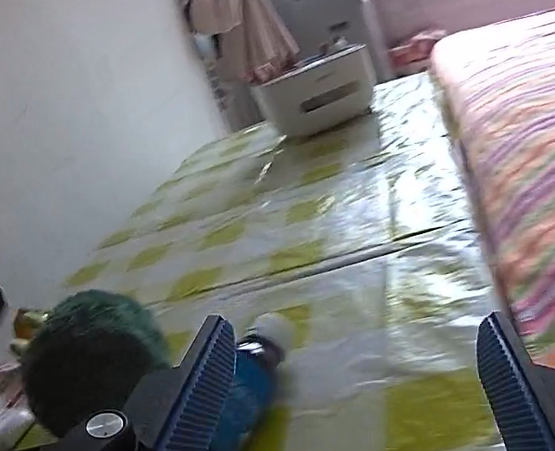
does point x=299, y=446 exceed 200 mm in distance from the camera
Yes
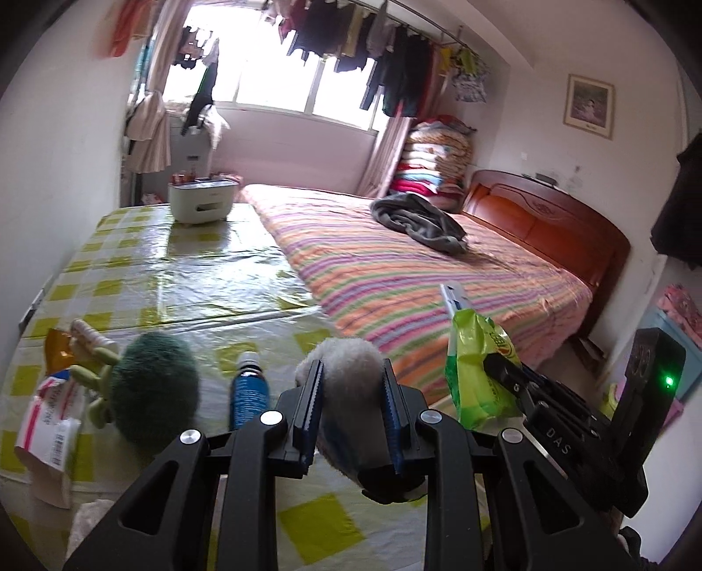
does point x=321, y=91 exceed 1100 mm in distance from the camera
Yes
